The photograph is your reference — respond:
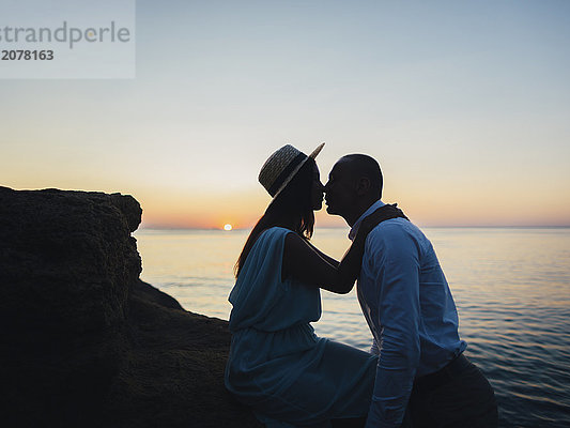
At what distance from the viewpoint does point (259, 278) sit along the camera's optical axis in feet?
9.18

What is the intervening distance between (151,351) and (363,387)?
1.90 metres

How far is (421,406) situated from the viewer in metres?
2.64

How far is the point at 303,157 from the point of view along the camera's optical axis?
3278mm

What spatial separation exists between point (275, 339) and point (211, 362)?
0.87m

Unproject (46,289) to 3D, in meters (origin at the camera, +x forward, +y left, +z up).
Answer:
(2.24, 1.40, -0.44)

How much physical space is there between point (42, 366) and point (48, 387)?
14 centimetres

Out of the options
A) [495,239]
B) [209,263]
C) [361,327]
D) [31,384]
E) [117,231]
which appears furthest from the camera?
[495,239]

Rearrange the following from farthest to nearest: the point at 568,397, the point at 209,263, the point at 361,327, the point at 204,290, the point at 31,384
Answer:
the point at 209,263 → the point at 204,290 → the point at 361,327 → the point at 568,397 → the point at 31,384

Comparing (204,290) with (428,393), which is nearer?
(428,393)

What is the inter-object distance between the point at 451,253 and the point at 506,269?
47.3ft

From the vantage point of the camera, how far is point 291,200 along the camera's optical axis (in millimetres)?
3232

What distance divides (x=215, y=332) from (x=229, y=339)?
0.22m

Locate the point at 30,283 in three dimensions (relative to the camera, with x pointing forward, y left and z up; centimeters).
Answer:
(224, 149, -40)

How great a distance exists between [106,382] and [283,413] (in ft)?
3.97

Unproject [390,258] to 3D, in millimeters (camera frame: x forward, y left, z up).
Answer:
(2479, -707, -296)

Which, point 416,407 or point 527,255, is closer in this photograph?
point 416,407

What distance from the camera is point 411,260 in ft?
8.10

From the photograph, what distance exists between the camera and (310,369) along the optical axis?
8.93 ft

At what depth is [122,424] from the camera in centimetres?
244

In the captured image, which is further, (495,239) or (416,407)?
(495,239)

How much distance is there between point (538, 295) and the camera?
48.4 feet

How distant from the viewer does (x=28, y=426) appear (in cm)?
233
